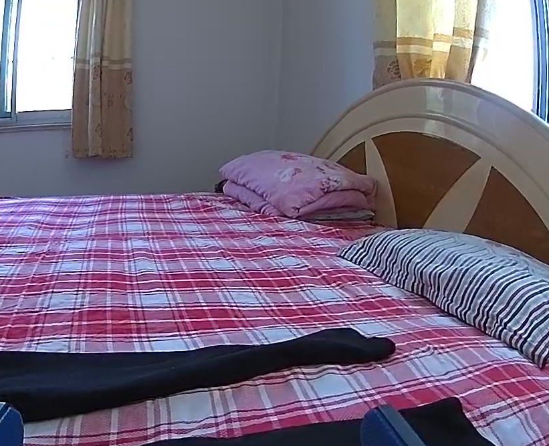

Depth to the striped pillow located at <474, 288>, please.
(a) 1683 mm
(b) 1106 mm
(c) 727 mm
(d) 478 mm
c
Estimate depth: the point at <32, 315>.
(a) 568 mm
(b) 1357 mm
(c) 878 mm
a
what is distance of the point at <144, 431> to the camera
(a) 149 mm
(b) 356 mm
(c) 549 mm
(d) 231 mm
b
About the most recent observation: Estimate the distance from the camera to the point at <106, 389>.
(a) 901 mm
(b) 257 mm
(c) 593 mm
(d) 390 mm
d
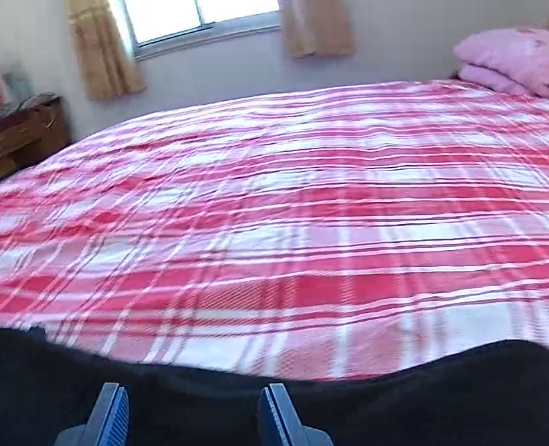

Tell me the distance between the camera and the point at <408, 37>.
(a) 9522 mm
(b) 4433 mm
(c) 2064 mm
c
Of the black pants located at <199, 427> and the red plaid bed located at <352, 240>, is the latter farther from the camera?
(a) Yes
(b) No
a
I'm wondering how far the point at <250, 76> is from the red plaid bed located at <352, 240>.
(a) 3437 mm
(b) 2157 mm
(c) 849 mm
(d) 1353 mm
b
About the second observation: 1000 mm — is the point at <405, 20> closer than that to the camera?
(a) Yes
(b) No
b
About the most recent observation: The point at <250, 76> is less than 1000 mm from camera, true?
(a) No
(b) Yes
a
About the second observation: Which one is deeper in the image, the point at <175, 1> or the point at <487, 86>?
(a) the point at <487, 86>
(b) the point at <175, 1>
b
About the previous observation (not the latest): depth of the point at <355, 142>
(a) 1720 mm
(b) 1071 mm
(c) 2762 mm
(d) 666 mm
a
